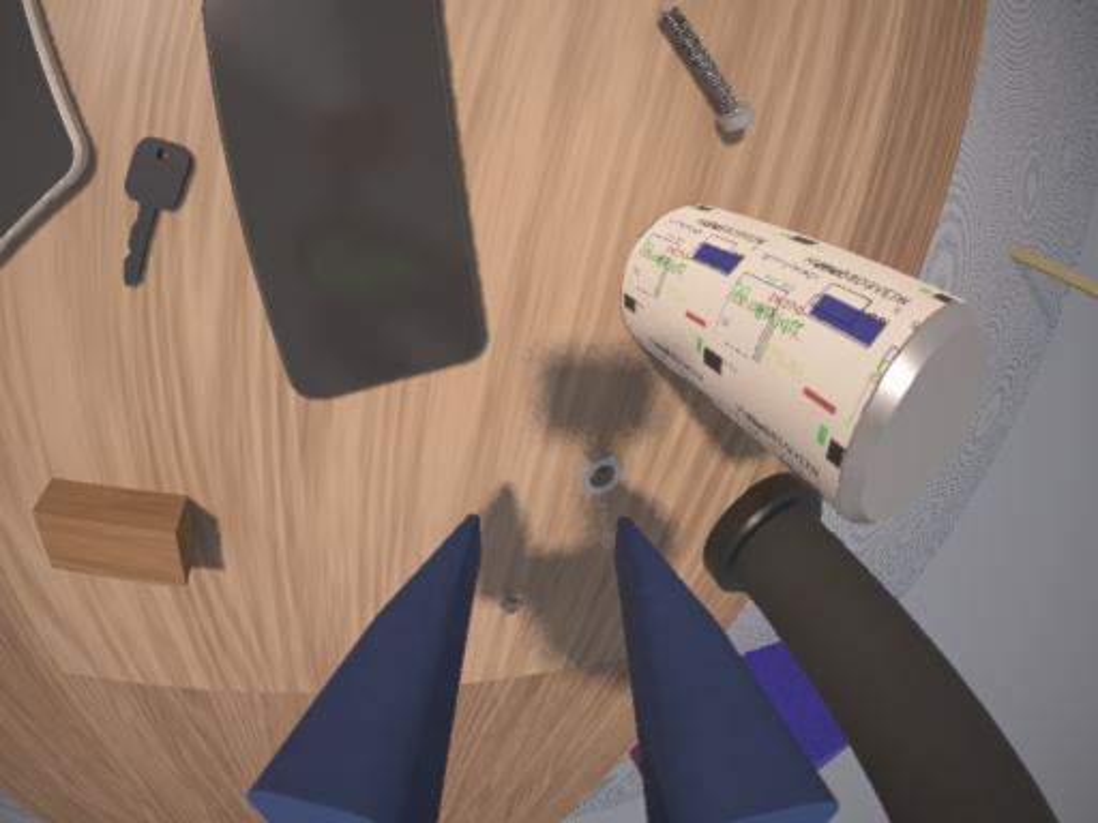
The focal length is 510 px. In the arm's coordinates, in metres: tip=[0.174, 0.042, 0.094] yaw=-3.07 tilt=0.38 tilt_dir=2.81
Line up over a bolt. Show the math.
Bolt: pixel (708, 71)
Spot straight below the gripper: (499, 437)
Offset right in the picture ≈ 0.078 m
Offset up in the picture ≈ 0.147 m
Picture right, in the arm's axes = (cos(yaw), sin(yaw)) = (cos(-3.07), sin(-3.07)) = (-0.997, -0.072)
Picture up, in the arm's axes = (-sin(yaw), cos(yaw)) = (0.072, -0.997)
Move = offset right × picture right + offset up × picture up = 0.078 × (-0.997, -0.072) + 0.147 × (0.072, -0.997) = (-0.067, -0.152) m
New position = tip + move = (0.174, 0.042) + (-0.067, -0.152) = (0.107, -0.110) m
Length of the move = √((-0.067)² + (-0.152)²) = 0.166 m
Lined up before the move (within 0.02 m)? 0.166 ≥ 0.02, so no
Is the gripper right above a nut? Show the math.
Nut: pixel (599, 479)
Spot straight below the gripper: (499, 437)
Offset right in the picture ≈ 0.045 m
Offset up in the picture ≈ -0.029 m
Picture right, in the arm's axes = (cos(yaw), sin(yaw)) = (cos(-3.07), sin(-3.07)) = (-0.997, -0.072)
Picture up, in the arm's axes = (-sin(yaw), cos(yaw)) = (0.072, -0.997)
Move = offset right × picture right + offset up × picture up = 0.045 × (-0.997, -0.072) + (-0.029) × (0.072, -0.997) = (-0.047, 0.026) m
New position = tip + move = (0.174, 0.042) + (-0.047, 0.026) = (0.127, 0.068) m
Length of the move = √((-0.047)² + 0.026²) = 0.054 m
Lined up (within 0.02 m)? 0.054 ≥ 0.02, so no
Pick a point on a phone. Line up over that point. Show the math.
Phone: pixel (346, 185)
Spot straight below the gripper: (499, 437)
Offset right in the picture ≈ -0.048 m
Offset up in the picture ≈ 0.106 m
Picture right, in the arm's axes = (cos(yaw), sin(yaw)) = (cos(-3.07), sin(-3.07)) = (-0.997, -0.072)
Picture up, in the arm's axes = (-sin(yaw), cos(yaw)) = (0.072, -0.997)
Move = offset right × picture right + offset up × picture up = -0.048 × (-0.997, -0.072) + 0.106 × (0.072, -0.997) = (0.055, -0.102) m
New position = tip + move = (0.174, 0.042) + (0.055, -0.102) = (0.229, -0.060) m
Length of the move = √(0.055² + (-0.102)²) = 0.116 m
Lined up before the move (within 0.02 m)? 0.116 ≥ 0.02, so no
